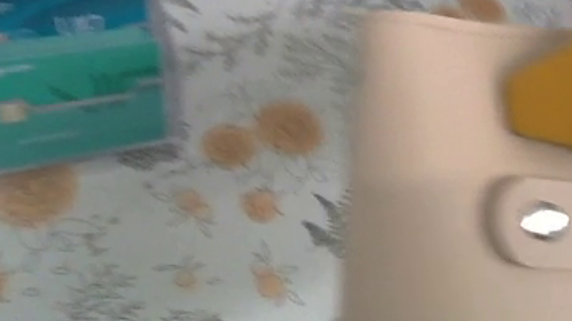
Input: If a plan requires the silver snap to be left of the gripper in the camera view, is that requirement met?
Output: no
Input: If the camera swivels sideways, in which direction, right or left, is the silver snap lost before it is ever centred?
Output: left
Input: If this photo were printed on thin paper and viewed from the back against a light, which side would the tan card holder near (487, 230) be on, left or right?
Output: left
